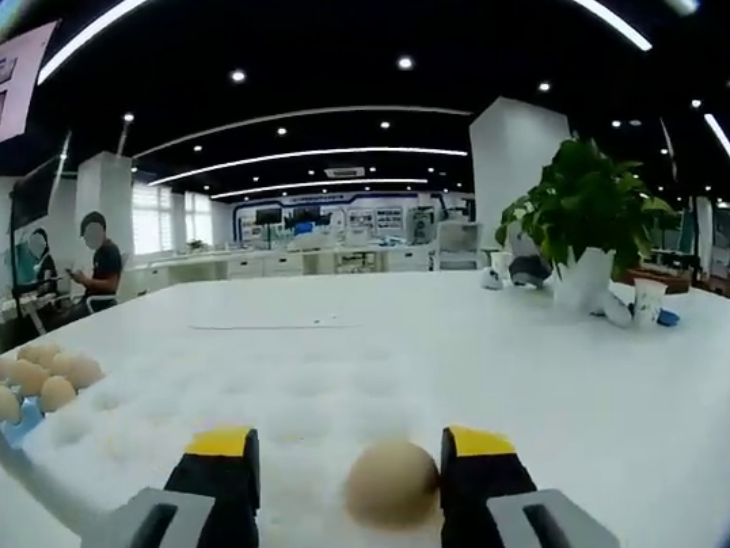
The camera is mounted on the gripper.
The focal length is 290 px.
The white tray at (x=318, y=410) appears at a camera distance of 170 millimetres.
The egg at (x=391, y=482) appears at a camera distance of 85 millimetres.
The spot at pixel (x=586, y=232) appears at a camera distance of 400 millimetres.
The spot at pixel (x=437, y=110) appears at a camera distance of 3570 millimetres.
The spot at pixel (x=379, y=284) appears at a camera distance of 787 millimetres.
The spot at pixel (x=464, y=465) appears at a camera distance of 68 millimetres.
